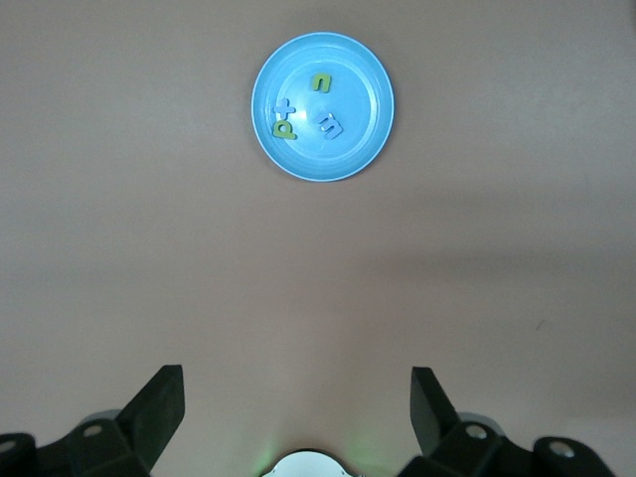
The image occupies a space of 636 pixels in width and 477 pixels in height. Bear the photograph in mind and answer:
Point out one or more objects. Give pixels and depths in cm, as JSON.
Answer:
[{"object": "blue plate", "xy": [361, 111], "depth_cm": 55.1}]

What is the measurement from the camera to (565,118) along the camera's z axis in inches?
21.44

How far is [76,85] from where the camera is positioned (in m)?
0.568

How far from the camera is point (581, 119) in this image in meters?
0.544

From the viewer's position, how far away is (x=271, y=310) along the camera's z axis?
0.633 metres

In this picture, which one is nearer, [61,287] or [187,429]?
[61,287]

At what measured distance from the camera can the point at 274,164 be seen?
0.580 metres

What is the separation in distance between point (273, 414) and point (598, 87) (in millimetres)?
717

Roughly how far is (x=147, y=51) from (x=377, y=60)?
0.330 metres

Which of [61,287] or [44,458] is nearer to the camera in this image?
[44,458]

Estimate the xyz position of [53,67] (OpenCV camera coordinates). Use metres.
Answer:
(-0.396, -0.259, 0.564)

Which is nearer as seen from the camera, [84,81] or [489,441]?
[489,441]

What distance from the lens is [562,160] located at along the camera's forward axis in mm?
558

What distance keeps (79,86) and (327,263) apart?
45.7 centimetres

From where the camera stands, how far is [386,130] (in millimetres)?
542

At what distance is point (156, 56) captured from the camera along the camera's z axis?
1.815ft

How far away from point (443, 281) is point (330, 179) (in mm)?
242

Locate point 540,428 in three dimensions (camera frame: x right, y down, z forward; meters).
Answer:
(0.376, 0.320, 0.656)
